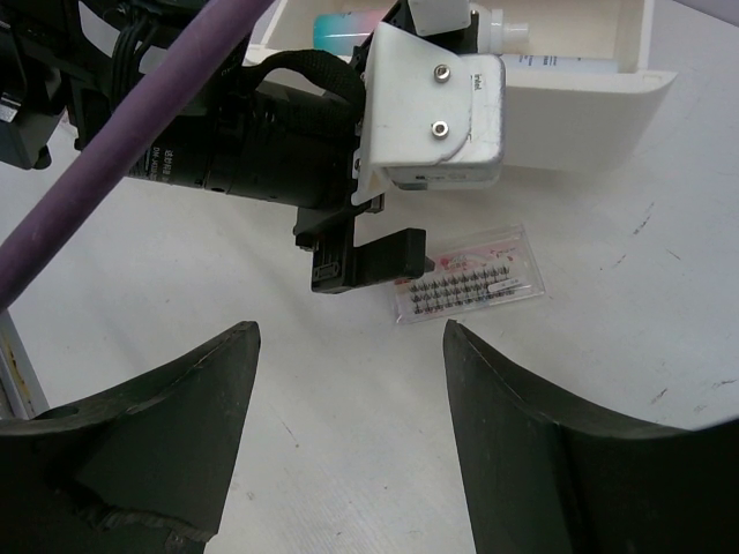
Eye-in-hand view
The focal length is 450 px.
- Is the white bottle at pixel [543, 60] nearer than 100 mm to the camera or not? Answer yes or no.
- No.
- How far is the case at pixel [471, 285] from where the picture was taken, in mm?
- Approx. 363 mm.
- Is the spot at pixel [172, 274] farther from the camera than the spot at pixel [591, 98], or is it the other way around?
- The spot at pixel [172, 274].
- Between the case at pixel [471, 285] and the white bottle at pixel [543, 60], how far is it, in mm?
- Approx. 166 mm.
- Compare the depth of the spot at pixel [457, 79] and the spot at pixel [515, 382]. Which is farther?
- The spot at pixel [457, 79].
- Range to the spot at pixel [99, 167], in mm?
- Approx. 97 mm.
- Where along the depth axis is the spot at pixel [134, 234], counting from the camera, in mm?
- Approx. 456 mm.
